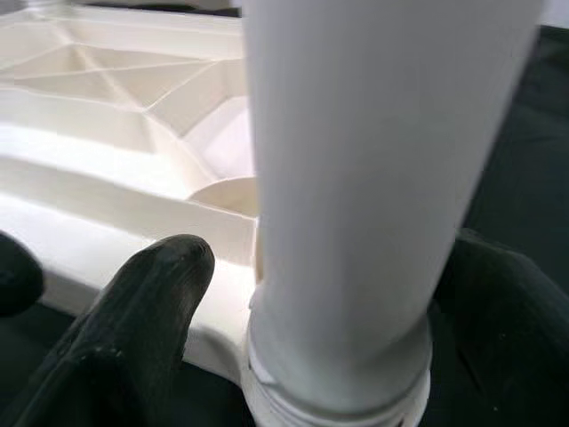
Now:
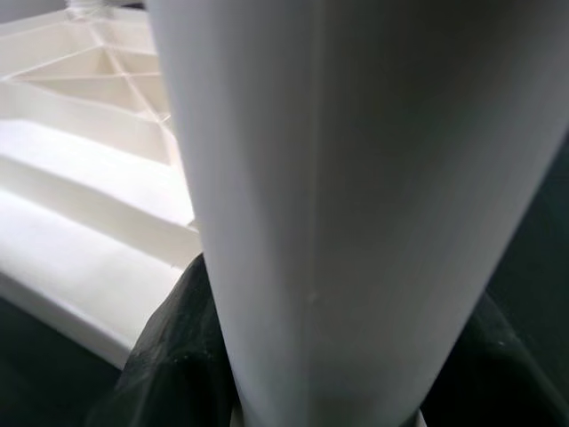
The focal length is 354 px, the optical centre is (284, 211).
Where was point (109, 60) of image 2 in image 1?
[81, 57]
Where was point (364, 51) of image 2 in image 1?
out of view
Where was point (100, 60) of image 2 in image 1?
[70, 57]
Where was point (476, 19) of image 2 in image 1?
out of view
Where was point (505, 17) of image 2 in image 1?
out of view
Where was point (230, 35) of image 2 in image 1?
out of view
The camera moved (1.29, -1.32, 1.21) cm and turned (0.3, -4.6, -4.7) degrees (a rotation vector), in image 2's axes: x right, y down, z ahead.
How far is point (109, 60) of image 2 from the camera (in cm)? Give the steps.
Match in image 1: (81, 57)
Lens distortion: small
Without the rotation = (81, 57) rotated by (-0.3, 4.6, 4.7) degrees = (130, 51)
Disparity in x = 130 - 109 = 21 px
Pixels from centre = 130 - 284 = -154 px
Depth = (focal length * move right - pixels from centre * move ahead) / disparity = (354 * 1.29 - (-154) * 1.21) / 21 = (456.66 - (-186.34)) / 21 = 643 / 21 = 30.6 cm
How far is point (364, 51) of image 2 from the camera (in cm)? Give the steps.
Match in image 1: out of view, so can't triangulate
Depth by eye: about 3.8 cm
